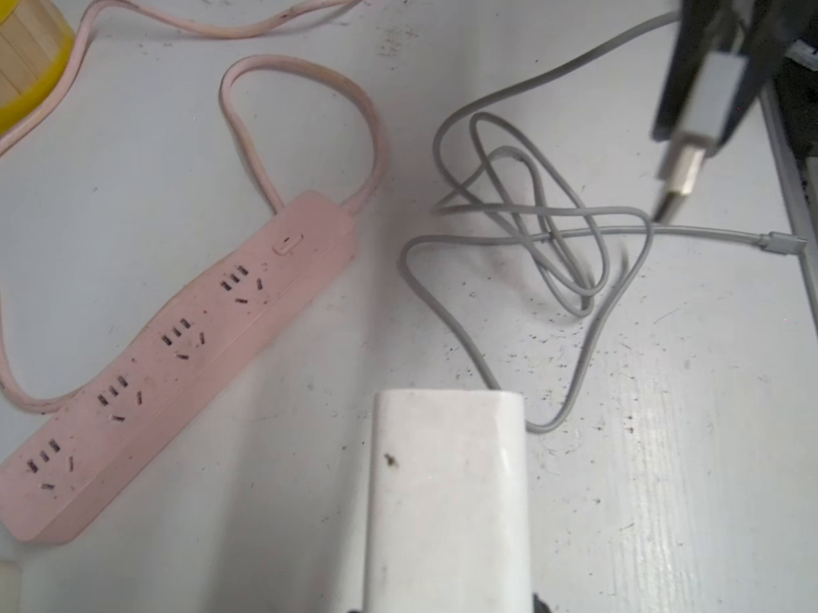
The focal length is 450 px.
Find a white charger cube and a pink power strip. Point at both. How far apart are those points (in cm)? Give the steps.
White charger cube: pixel (448, 601), depth ≈ 7.7 cm
Pink power strip: pixel (73, 466), depth ≈ 22.4 cm
Difference across the image ≈ 18.4 cm
Depth difference = 22.4 − 7.7 = 14.7 cm
Straight-line distance = √(difference across the image² + depth difference²) = √(18.4² + 14.7²) = 23.6 cm
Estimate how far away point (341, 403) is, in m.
0.259
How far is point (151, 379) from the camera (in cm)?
23.8
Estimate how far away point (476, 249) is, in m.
0.294
